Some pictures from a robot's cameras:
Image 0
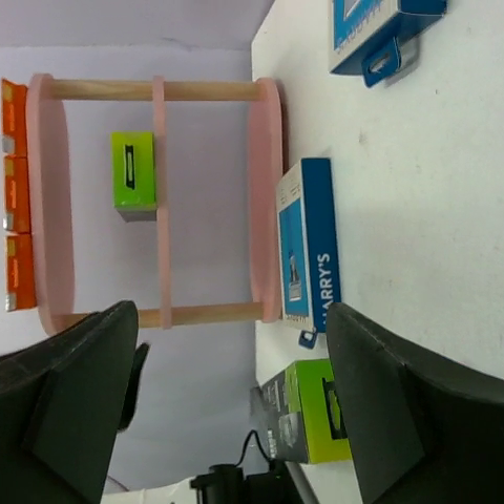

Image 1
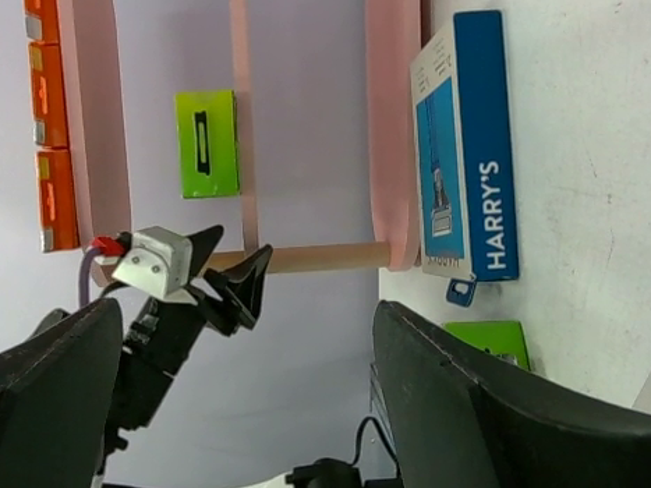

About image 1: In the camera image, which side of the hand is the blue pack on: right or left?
Right.

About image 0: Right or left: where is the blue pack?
Right.

